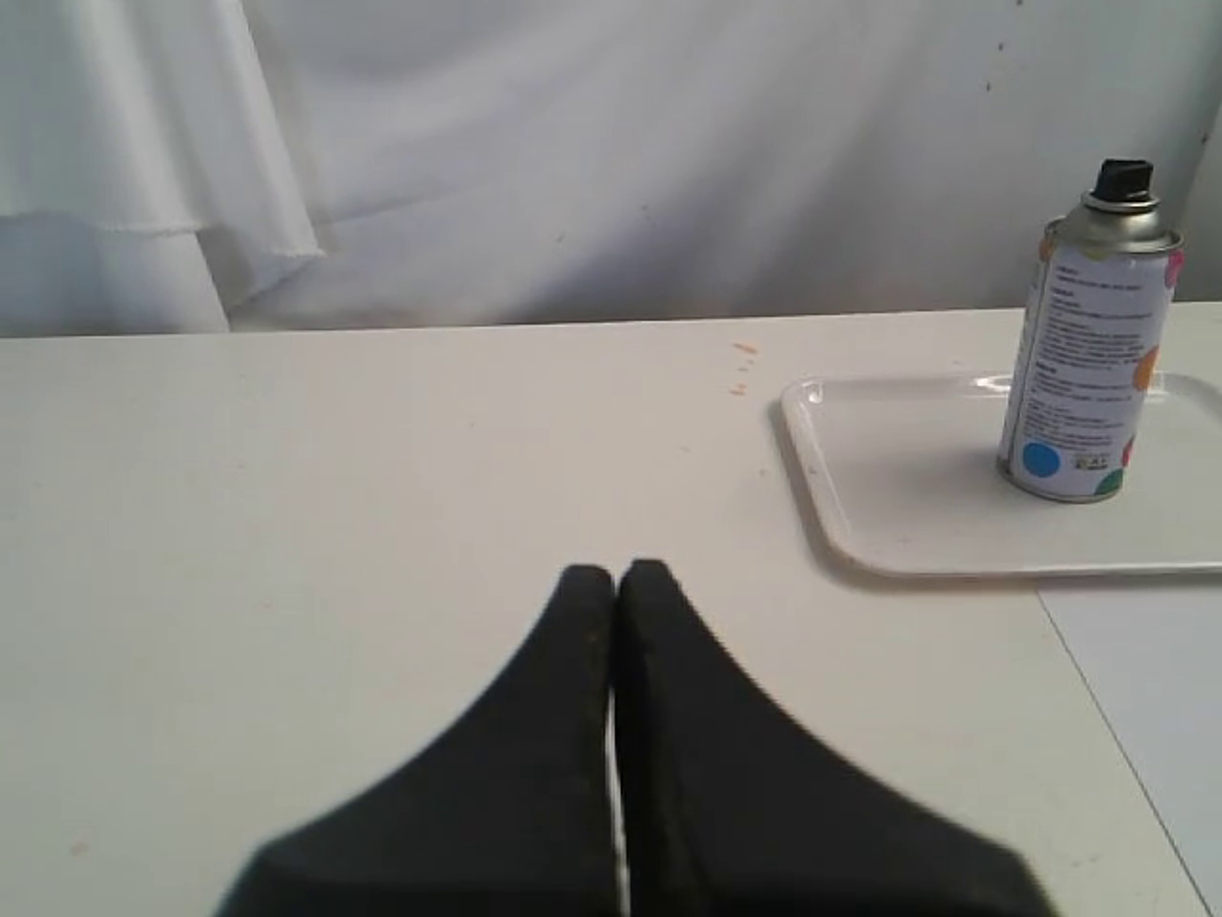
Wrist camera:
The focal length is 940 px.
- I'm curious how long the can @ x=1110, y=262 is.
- 163 mm
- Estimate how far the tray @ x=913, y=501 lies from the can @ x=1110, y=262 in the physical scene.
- 143 mm
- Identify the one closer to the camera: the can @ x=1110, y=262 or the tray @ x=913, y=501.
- The can
